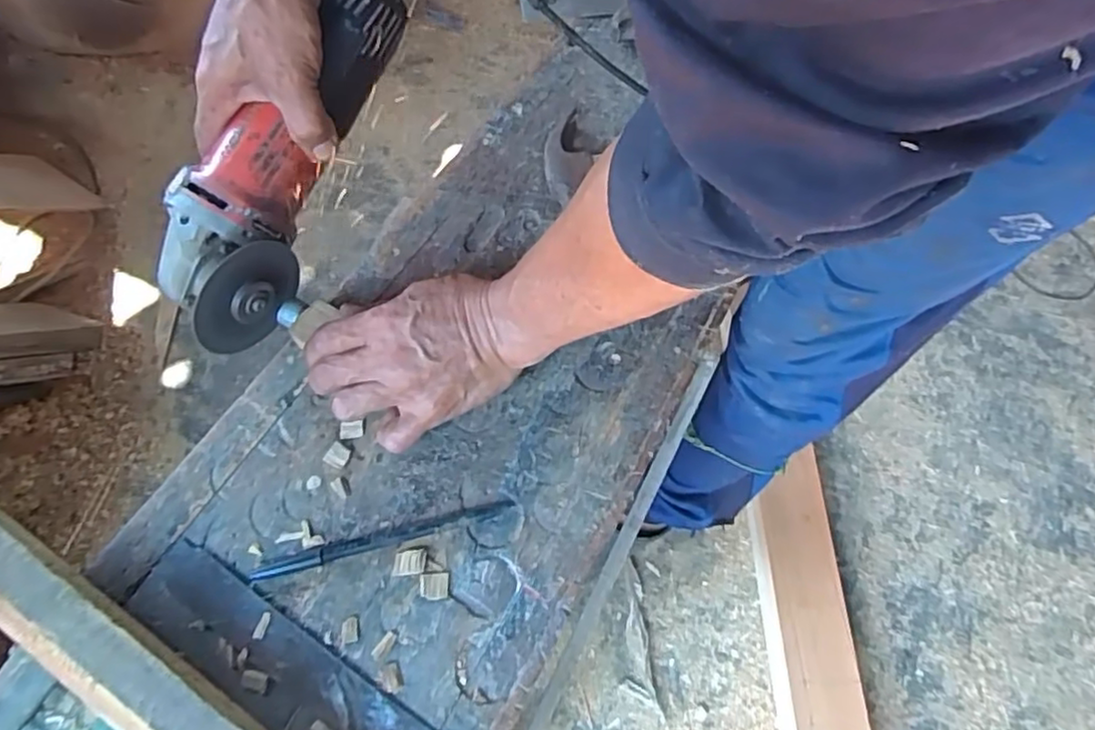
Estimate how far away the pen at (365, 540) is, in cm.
39.8
